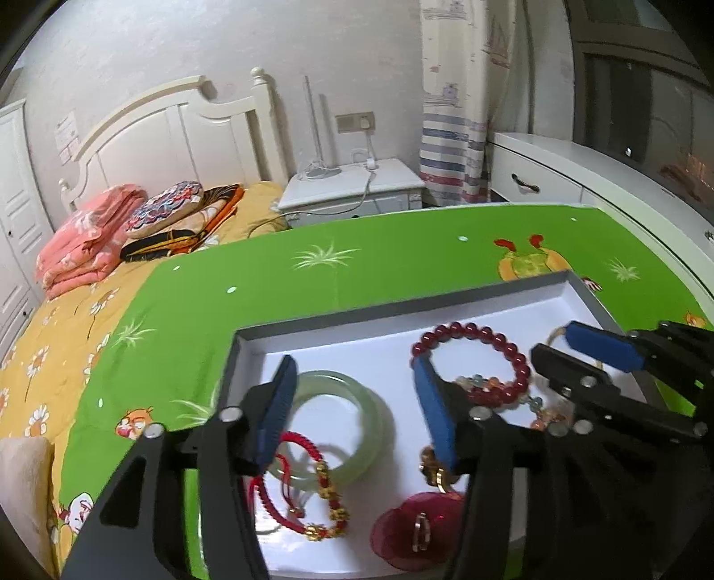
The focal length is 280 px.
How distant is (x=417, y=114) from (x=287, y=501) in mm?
1369

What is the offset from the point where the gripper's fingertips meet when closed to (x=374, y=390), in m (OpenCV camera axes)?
(0.012, 0.029, 0.044)

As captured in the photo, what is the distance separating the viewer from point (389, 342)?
20.2cm

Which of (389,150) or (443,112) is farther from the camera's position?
(389,150)

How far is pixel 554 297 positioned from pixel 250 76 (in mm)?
1329

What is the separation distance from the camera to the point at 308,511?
0.117m

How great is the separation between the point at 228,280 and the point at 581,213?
547mm

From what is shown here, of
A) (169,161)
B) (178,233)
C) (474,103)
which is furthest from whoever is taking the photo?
(169,161)

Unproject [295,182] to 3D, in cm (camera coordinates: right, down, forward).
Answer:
(-26.1, -47.8, 109.5)

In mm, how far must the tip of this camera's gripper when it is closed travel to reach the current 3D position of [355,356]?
67

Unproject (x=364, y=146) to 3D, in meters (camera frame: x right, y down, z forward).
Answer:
(0.040, -0.683, 1.147)

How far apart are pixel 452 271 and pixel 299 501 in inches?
9.27

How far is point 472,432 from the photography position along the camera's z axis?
0.234 ft

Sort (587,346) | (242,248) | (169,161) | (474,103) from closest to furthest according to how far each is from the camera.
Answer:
(587,346)
(242,248)
(474,103)
(169,161)

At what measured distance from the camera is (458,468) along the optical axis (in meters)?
0.064

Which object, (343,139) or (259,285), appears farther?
(343,139)

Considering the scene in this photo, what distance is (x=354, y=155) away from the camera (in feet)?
3.838

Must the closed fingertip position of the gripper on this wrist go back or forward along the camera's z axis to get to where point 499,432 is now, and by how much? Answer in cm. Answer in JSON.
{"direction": "back", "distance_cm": 6.5}

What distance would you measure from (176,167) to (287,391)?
4.725 feet

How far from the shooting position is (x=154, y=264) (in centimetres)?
76.4

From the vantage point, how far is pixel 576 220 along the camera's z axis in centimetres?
31.9

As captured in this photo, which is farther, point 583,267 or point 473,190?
point 473,190

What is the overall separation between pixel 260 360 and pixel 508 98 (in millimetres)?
929

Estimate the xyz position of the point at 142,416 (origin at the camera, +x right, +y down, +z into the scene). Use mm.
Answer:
(-185, 106, 168)

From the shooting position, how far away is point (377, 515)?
11.2 centimetres

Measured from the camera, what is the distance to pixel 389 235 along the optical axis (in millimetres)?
326

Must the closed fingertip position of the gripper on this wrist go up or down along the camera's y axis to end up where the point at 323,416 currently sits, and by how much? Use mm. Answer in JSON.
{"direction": "down", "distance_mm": 44}
